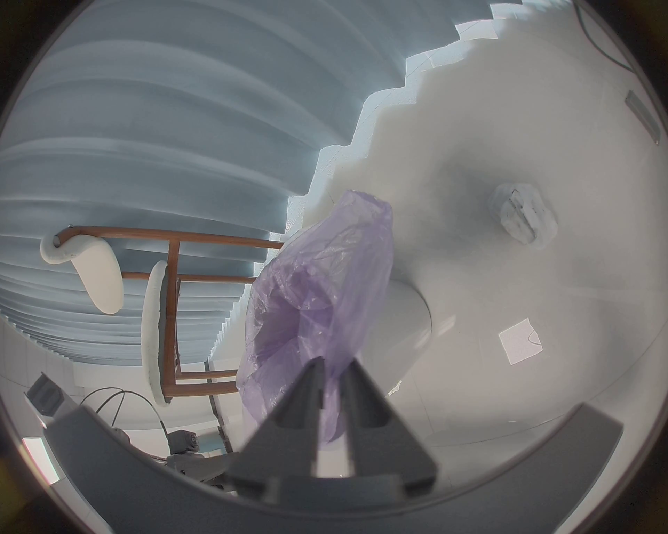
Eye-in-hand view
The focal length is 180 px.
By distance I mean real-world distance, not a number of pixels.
the spot at (301, 191) ↔ the spot at (441, 210) distance = 40.1 centimetres.
the spot at (305, 220)–the spot at (247, 176) distance = 24.3 centimetres.
the spot at (404, 394) to the spot at (417, 219) dist = 35.9 centimetres.
far object the spot at (301, 191) vs the spot at (305, 220) = The spot at (305, 220).
the spot at (247, 176) z-depth = 42.1 centimetres.
